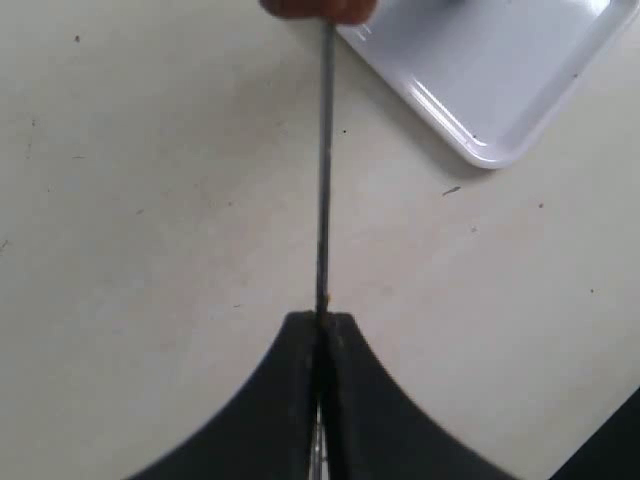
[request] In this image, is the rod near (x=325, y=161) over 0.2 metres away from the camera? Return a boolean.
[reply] True
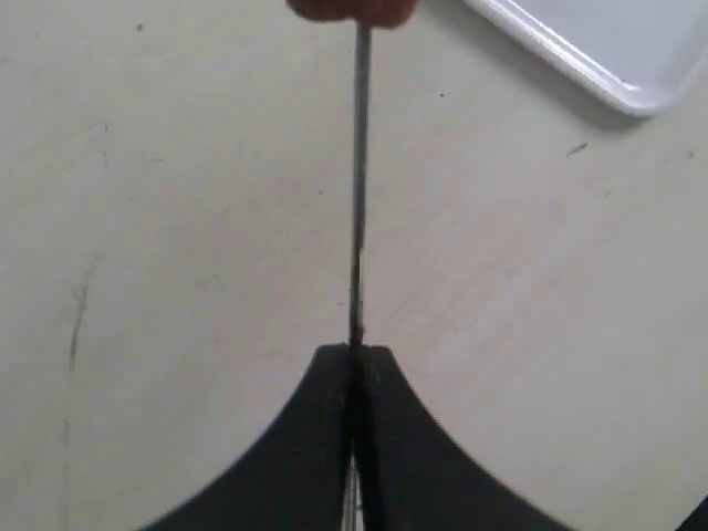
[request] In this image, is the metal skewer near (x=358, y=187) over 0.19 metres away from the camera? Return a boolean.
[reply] True
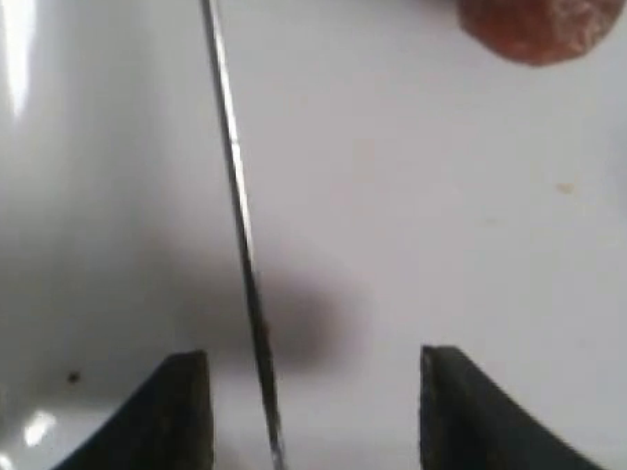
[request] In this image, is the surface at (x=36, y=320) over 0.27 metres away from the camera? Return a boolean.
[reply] False
